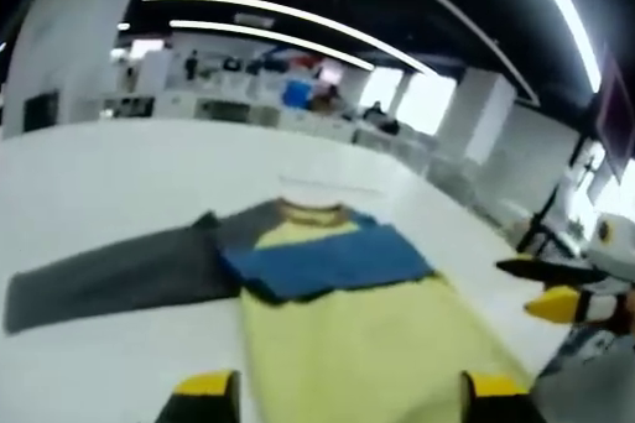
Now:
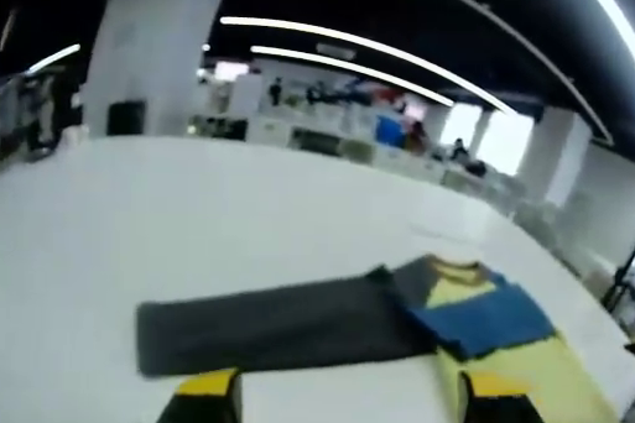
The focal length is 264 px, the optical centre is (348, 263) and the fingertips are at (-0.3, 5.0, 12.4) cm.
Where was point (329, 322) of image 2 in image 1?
[146, 269]
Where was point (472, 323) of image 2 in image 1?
[304, 264]
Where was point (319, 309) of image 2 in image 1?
[140, 259]
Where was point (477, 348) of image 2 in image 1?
[298, 289]
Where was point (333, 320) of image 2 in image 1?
[150, 268]
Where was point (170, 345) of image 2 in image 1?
[28, 304]
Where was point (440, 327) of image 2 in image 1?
[248, 267]
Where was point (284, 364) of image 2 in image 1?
[107, 310]
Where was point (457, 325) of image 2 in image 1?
[278, 266]
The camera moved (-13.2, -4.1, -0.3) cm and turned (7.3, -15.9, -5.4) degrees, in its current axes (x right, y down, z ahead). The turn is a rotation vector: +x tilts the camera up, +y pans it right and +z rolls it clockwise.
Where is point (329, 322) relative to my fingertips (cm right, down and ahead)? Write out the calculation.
Match in image 1: (146, 269)
Lens distortion: too large to triangulate
Depth ≈ 27.8 cm
Right of the camera = (x - centre x) · depth / focal length = (329 - 348) · 27.8 / 264 = -2.0 cm
Down from the camera = (y - centre y) · depth / focal length = (322 - 263) · 27.8 / 264 = 6.2 cm
Offset = (right, down, depth) - fingertips = (-2.0, 6.2, 27.8) - (-0.3, 5.0, 12.4) = (-1.7, 1.2, 15.4) cm
Between the fingers? no
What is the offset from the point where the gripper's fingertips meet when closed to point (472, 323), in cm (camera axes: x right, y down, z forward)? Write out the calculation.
Match in image 1: (304, 264)
Lens distortion: too large to triangulate
Depth ≈ 32.2 cm
Right of the camera ≈ 16.7 cm
Down from the camera ≈ 8.1 cm
Offset = (right, down, depth) - fingertips = (16.7, 8.1, 32.2) - (-0.3, 5.0, 12.4) = (17.0, 3.1, 19.8) cm
Between the fingers? no
